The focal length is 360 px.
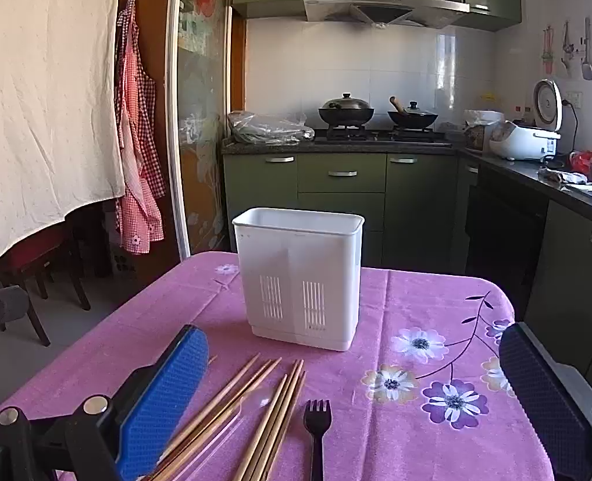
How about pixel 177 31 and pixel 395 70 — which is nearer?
pixel 177 31

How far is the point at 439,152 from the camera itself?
175.3 centimetres

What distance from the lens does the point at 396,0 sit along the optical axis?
1564 millimetres

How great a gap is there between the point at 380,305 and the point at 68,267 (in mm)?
1931

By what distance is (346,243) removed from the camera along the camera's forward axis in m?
0.364

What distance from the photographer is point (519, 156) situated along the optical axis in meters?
1.336

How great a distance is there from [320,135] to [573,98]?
4.783ft

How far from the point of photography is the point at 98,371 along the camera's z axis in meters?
0.387

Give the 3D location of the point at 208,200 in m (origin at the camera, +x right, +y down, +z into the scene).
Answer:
(-0.441, -0.197, 1.753)

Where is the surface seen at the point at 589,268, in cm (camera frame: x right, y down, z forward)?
(77.8, 8.3, 72.3)

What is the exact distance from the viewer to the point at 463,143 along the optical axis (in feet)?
6.018

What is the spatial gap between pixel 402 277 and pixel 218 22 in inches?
69.15

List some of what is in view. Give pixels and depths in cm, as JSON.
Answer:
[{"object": "black fork", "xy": [316, 465], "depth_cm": 27.0}]

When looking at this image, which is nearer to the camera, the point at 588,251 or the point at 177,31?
the point at 588,251

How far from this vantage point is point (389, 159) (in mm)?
1800

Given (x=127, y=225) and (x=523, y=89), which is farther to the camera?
(x=523, y=89)

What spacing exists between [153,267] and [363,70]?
1.730m

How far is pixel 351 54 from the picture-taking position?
82.55 inches
